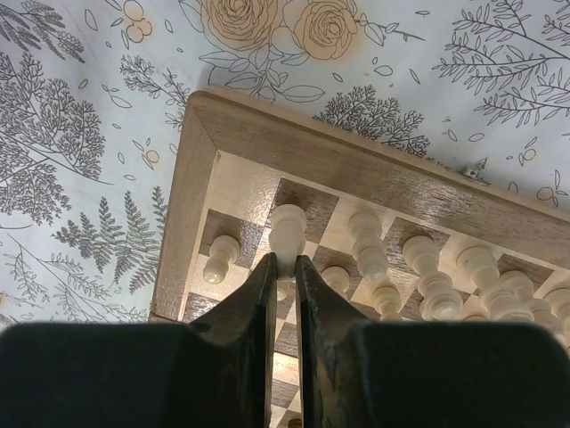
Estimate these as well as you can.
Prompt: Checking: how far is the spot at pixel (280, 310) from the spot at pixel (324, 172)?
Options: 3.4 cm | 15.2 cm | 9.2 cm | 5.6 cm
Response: 9.2 cm

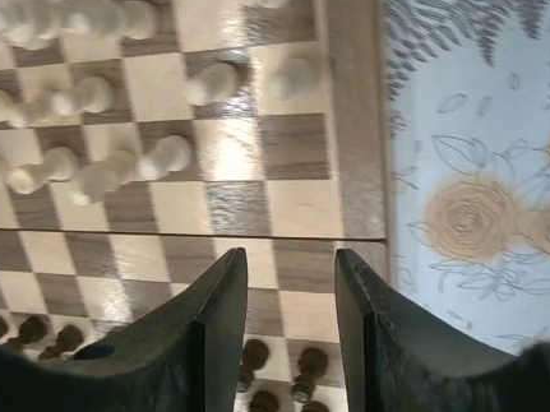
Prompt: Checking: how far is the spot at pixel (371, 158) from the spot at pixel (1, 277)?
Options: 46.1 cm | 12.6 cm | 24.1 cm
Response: 24.1 cm

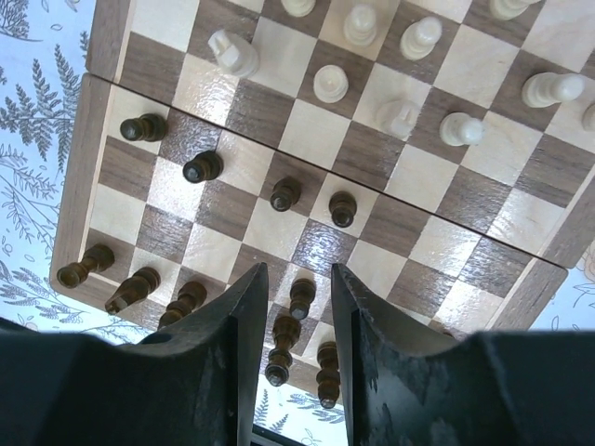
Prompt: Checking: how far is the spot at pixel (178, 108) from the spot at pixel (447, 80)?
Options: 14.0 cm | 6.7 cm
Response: 14.0 cm

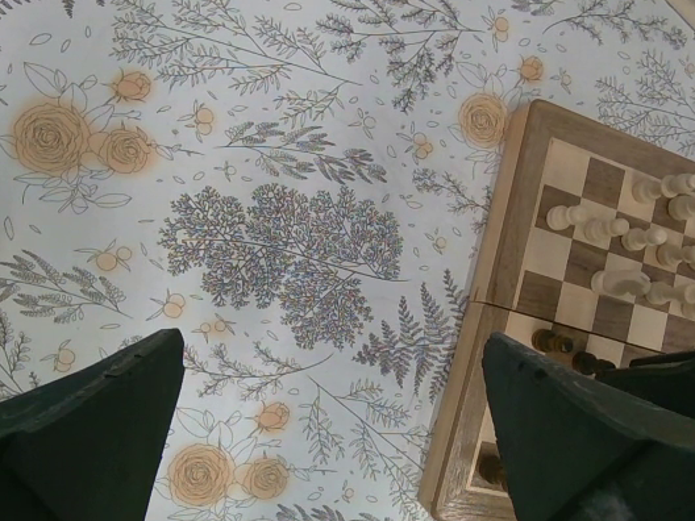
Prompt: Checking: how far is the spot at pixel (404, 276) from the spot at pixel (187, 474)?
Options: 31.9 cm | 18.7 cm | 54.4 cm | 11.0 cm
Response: 18.7 cm

